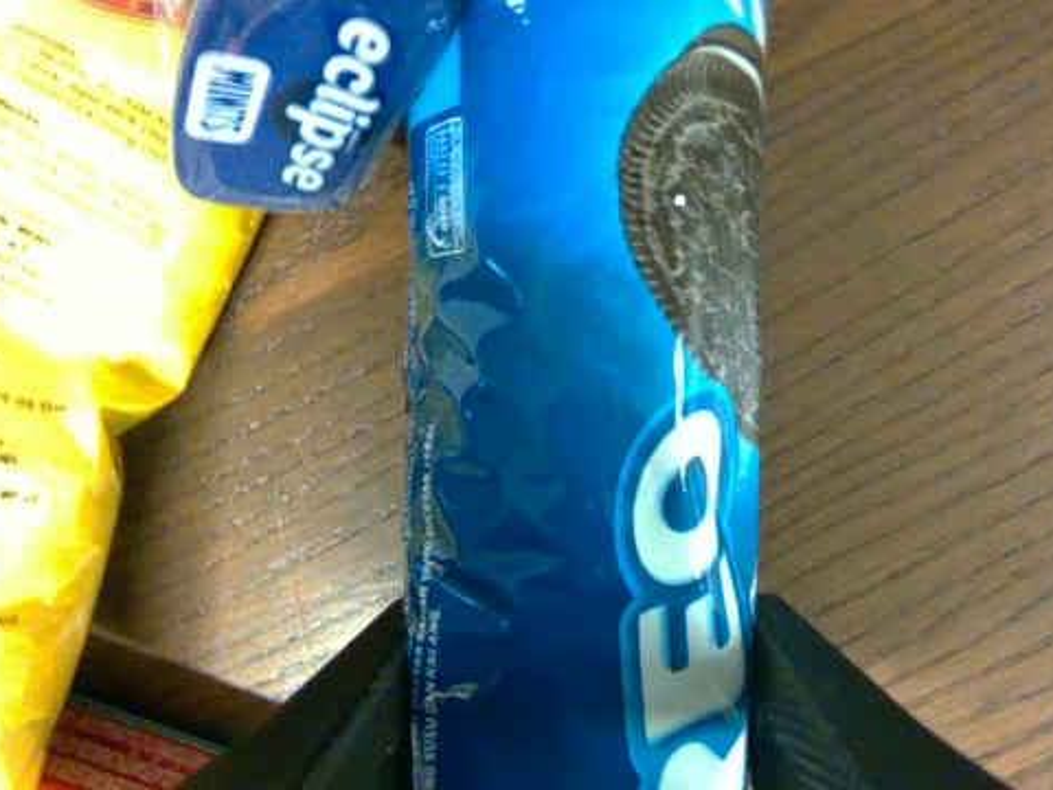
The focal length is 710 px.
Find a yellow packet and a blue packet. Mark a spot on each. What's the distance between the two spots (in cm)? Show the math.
Yellow packet: at (60, 266), depth ~ 8.7 cm
Blue packet: at (580, 365), depth ~ 7.3 cm
Difference in the image plane ~ 6.5 cm
Depth difference = 8.7 - 7.3 = 1.4 cm
Straight-line distance = sqrt(difference in the image plane**2 + depth difference**2) = sqrt(6.5**2 + 1.4**2) = 6.6 cm
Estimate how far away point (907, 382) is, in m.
0.108
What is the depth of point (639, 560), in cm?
7.4
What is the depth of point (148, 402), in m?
0.097
